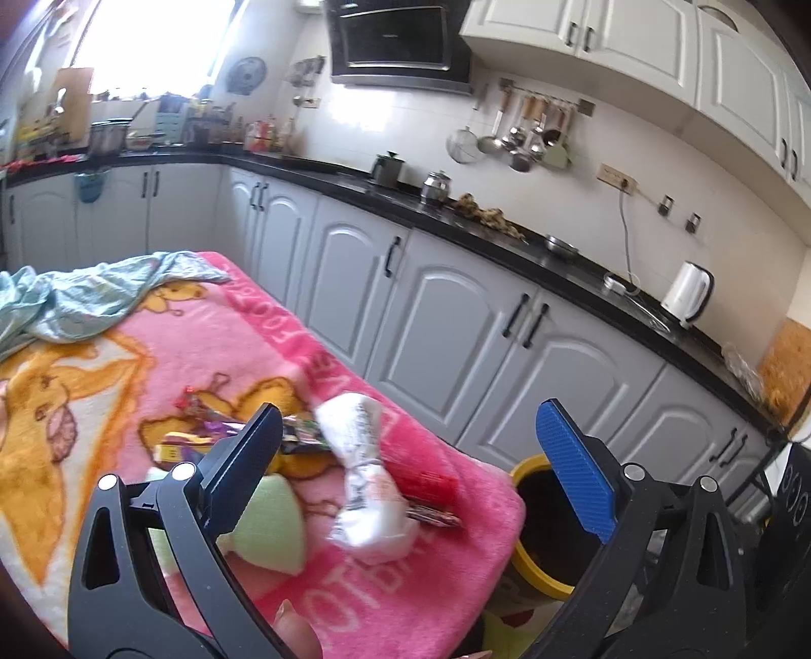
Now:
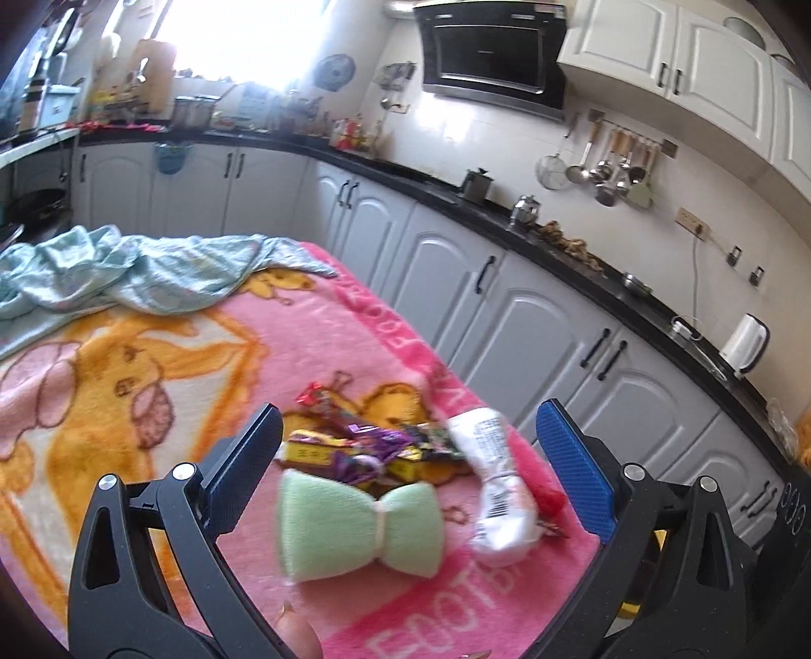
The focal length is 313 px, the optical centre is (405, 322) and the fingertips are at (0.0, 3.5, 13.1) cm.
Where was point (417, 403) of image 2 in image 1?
[291, 395]
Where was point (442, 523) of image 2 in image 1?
[301, 517]
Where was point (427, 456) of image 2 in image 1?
[293, 448]
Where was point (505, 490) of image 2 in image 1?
[364, 480]
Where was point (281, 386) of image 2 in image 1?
[163, 393]
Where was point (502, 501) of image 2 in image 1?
[361, 493]
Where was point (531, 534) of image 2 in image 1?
[398, 527]
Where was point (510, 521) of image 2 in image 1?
[369, 515]
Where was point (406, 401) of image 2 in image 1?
[279, 394]
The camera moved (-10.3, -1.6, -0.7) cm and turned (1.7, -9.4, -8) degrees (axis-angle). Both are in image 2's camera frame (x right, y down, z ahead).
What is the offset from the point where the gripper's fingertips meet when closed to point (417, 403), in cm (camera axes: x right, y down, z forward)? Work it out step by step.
In image 1: (291, 395)
Lens distortion: too large to triangulate
Estimated depth ≈ 37.0 cm
Right of the camera ≈ 1.4 cm
Down from the camera ≈ 9.8 cm
Offset = (right, down, depth) - fingertips = (1.4, 9.8, 37.0) - (0.0, 3.5, 13.1) = (1.4, 6.3, 23.9) cm
Between the fingers? no
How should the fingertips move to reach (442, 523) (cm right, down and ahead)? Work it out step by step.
In image 1: (301, 517)
Lens distortion: too large to triangulate
Estimated depth ≈ 21.5 cm
Right of the camera ≈ 3.0 cm
Down from the camera ≈ 16.4 cm
Offset = (right, down, depth) - fingertips = (3.0, 16.4, 21.5) - (0.0, 3.5, 13.1) = (3.0, 12.9, 8.4) cm
Between the fingers? no
